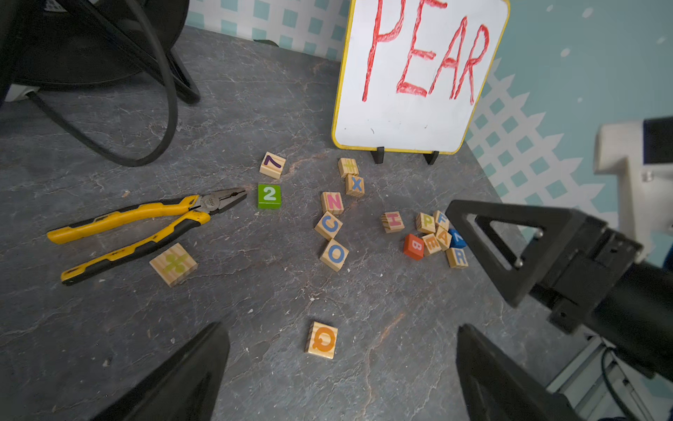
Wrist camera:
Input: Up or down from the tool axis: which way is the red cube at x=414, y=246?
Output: down
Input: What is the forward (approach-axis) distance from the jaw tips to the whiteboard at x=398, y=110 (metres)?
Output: 0.38
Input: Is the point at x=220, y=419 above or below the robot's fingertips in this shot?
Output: Below
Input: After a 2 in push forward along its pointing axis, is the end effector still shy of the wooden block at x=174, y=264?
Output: Yes
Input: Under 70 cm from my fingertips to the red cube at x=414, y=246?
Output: Yes
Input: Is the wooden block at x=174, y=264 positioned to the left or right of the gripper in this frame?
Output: left
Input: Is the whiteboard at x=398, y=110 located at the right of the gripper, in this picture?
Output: Yes
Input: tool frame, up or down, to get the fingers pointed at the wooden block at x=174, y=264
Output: down
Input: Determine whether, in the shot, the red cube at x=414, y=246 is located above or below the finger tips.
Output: Above
